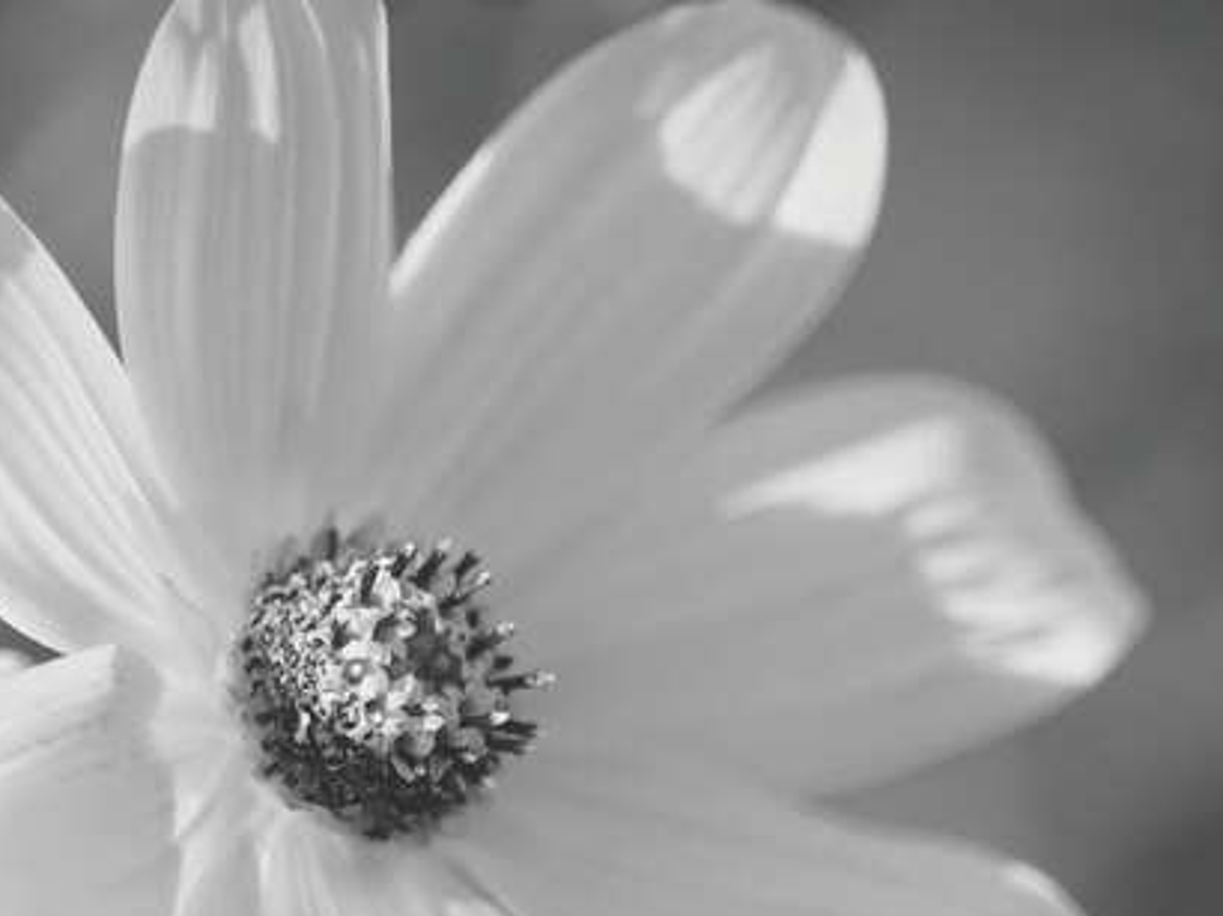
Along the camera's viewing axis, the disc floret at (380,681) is one hundred forty-four millimetres out.
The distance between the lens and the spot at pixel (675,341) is one hundred forty millimetres.
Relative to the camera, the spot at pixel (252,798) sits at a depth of one hundred thirty-eight millimetres.
